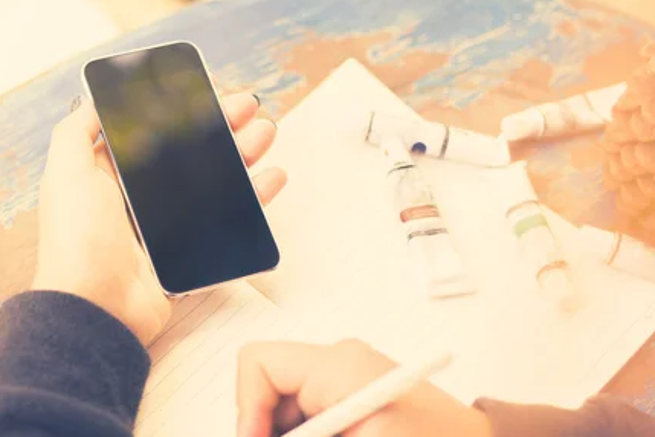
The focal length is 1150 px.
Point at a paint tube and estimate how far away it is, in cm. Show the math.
Position in the image: (425, 225)
Edges: (388, 138), (454, 295)
Apparent size = sqrt((454 - 388)^2 + (295 - 138)^2) = 170 px
Real size ≈ 9.5 cm
Distance from the camera = focal length * real size / apparent size = 1150 * 9.5 / 170 = 64.3 cm
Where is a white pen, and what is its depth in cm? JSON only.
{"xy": [329, 424], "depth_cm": 52.9}
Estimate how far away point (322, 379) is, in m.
0.556
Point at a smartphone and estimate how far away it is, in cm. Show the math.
Position in the image: (180, 168)
Edges: (132, 52), (226, 281)
Apparent size = sqrt((226 - 132)^2 + (281 - 52)^2) = 248 px
Real size ≈ 13.6 cm
Distance from the camera = focal length * real size / apparent size = 1150 * 13.6 / 248 = 63.1 cm
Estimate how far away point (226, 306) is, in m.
0.625
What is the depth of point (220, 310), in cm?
62.4
